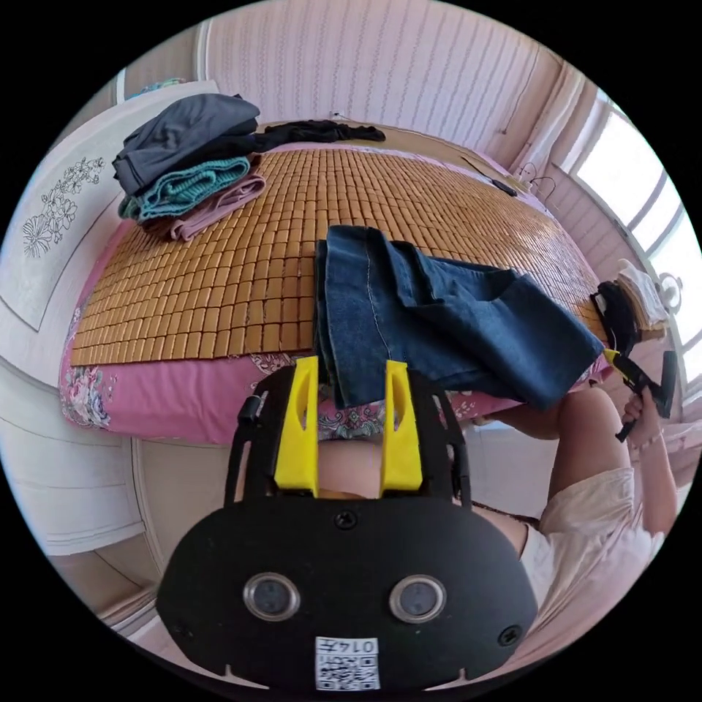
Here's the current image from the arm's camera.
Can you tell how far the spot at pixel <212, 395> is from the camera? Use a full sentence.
The spot at pixel <212, 395> is at a depth of 228 mm.
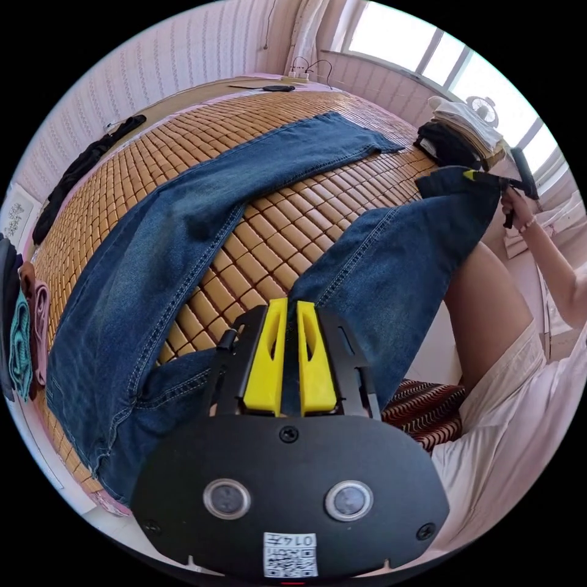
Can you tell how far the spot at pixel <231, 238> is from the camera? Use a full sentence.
The spot at pixel <231, 238> is at a depth of 206 mm.
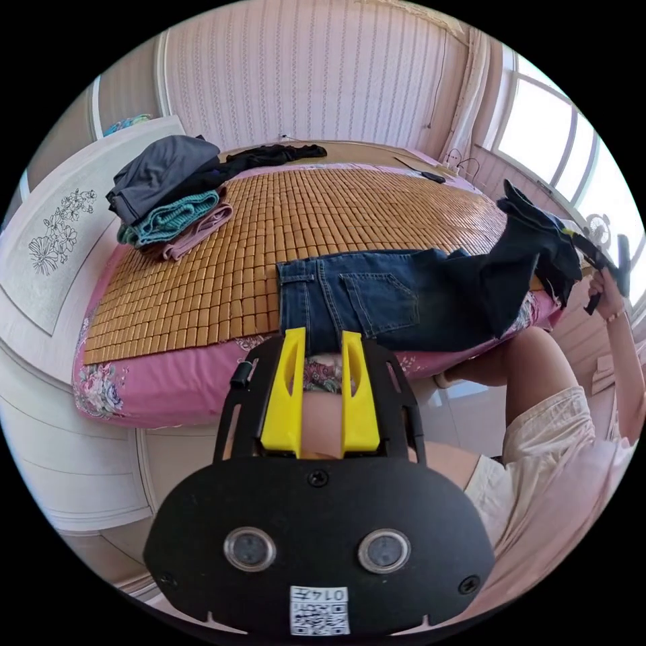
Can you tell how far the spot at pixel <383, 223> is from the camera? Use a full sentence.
The spot at pixel <383, 223> is at a depth of 507 mm.
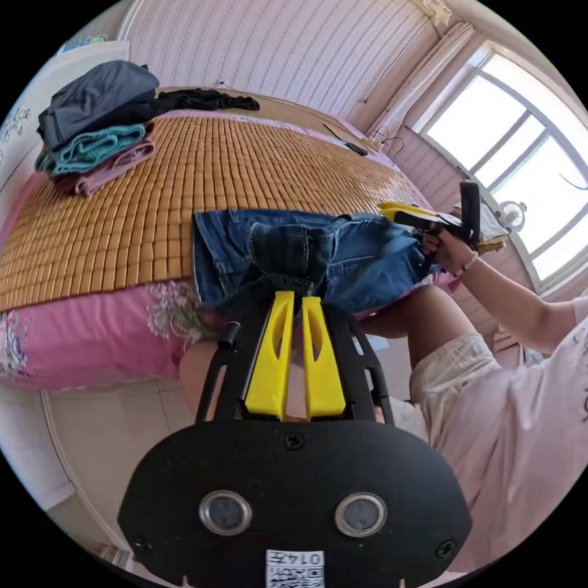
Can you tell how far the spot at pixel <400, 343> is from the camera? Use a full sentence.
The spot at pixel <400, 343> is at a depth of 1135 mm.
